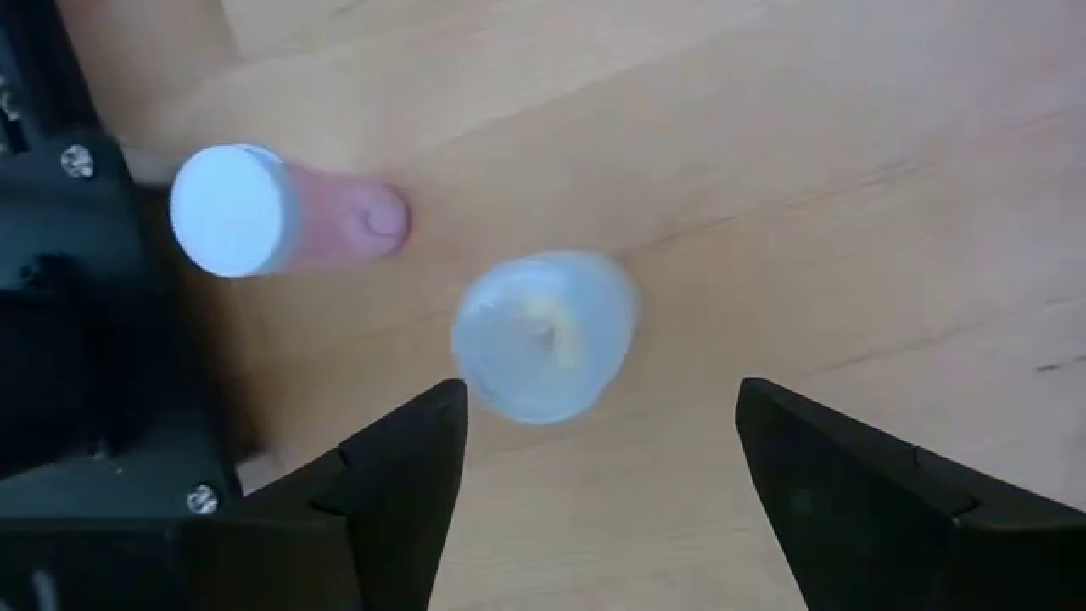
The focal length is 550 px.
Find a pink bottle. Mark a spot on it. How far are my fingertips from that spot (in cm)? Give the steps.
Where the fingertips would meet: at (598, 407), depth: about 11.0 cm
Pink bottle: at (268, 214), depth: about 11.1 cm
Forward = object depth - fingertip depth = 11.1 - 11.0 = 0.1 cm
Right of the fingertips: about -6.7 cm
Down from the fingertips: about -3.9 cm
Total distance = sqrt(forward^2 + right^2 + down^2) = sqrt(0.1^2 + (-6.7)^2 + (-3.9)^2) = 7.8 cm
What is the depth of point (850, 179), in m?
0.143
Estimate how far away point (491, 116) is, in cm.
16.1
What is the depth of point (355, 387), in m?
0.182
